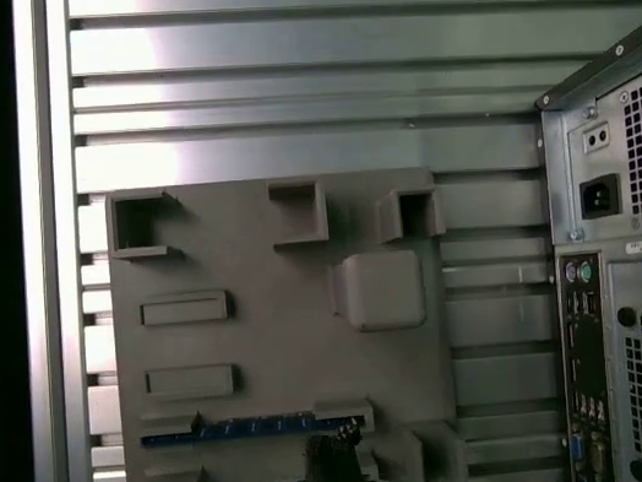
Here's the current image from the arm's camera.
The estimated depth of the surface at (189, 118) from the camera is 32.6 cm.
The estimated depth of the surface at (87, 211) from the camera is 31.4 cm.
The estimated depth of the surface at (67, 261) from the camera is 31.1 cm.
The estimated depth of the surface at (60, 279) from the camera is 31.0 cm.
The estimated depth of the grey moulded tray at (277, 332) from the camera is 31.2 cm.
